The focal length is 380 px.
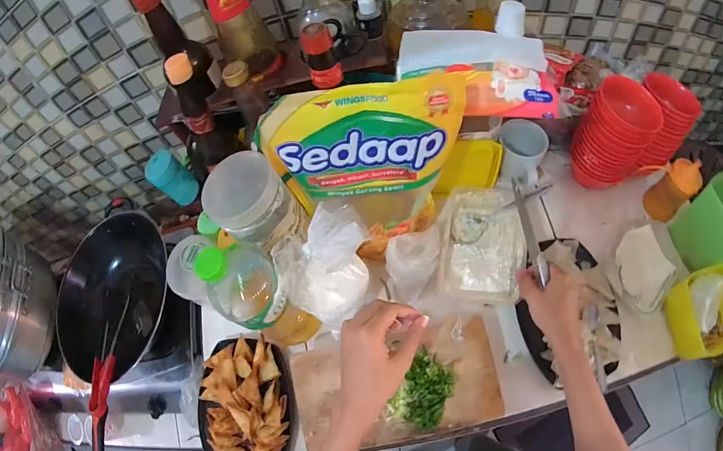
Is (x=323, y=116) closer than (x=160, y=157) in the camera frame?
Yes

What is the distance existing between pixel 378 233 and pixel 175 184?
0.972ft

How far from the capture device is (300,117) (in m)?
0.345

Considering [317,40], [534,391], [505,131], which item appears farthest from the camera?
[505,131]

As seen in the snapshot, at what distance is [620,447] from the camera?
10.79 inches

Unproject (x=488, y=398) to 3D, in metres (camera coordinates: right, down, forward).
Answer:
(0.148, 0.205, 0.392)

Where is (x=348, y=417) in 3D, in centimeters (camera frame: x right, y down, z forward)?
(-1.6, 18.0, 32.1)

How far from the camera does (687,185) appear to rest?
1.360 ft

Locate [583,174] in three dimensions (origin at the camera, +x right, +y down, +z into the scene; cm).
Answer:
(34.2, -8.9, 51.2)

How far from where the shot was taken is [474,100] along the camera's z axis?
0.385m

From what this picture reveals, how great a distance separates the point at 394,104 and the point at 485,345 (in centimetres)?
29.7

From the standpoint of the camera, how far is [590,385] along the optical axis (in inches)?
12.61

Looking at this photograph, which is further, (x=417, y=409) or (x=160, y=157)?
(x=160, y=157)

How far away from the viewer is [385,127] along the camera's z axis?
1.168ft

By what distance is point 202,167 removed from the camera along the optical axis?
0.489 m

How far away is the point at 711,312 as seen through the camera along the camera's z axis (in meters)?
0.344

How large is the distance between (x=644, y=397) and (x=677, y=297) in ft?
3.522

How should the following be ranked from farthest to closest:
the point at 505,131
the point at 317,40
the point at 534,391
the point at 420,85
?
the point at 505,131 > the point at 534,391 > the point at 317,40 > the point at 420,85

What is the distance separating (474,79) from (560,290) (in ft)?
0.870

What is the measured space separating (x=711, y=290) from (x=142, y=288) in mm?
996

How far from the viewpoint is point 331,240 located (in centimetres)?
34.4

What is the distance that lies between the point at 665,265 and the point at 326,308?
508 mm

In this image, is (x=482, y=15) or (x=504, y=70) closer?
(x=504, y=70)
